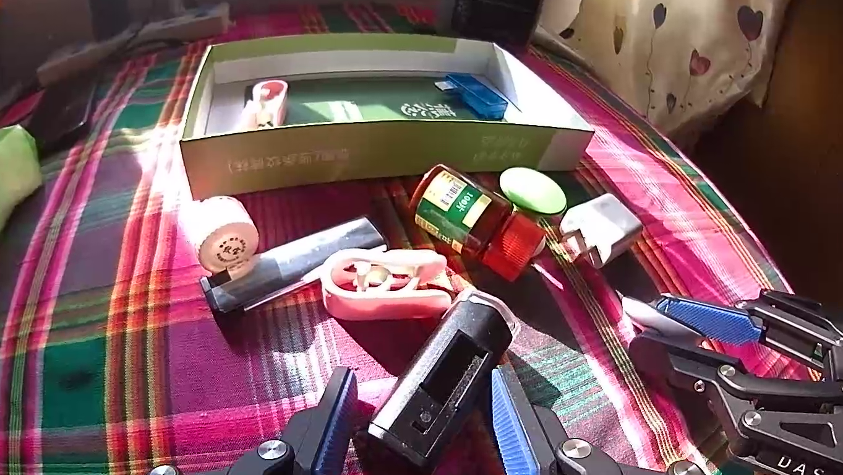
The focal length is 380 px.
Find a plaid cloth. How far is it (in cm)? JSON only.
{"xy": [118, 338], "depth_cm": 11.4}
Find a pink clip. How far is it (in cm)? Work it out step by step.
Location: (365, 285)
Endpoints: (386, 252), (386, 319)
Size in pixels = 319 - 252 = 67 px
Actual size ≈ 2.6 cm
Depth = focal length · actual size / size in pixels = 380 · 2.6 / 67 = 14.7 cm
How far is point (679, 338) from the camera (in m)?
0.14
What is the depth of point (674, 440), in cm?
13.2
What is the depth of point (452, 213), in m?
0.15
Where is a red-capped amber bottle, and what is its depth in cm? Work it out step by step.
Location: (461, 212)
Endpoints: (417, 187), (534, 256)
Size in pixels = √((534 - 417)² + (256 - 187)²) = 136 px
Actual size ≈ 5.6 cm
Depth = focal length · actual size / size in pixels = 380 · 5.6 / 136 = 15.6 cm
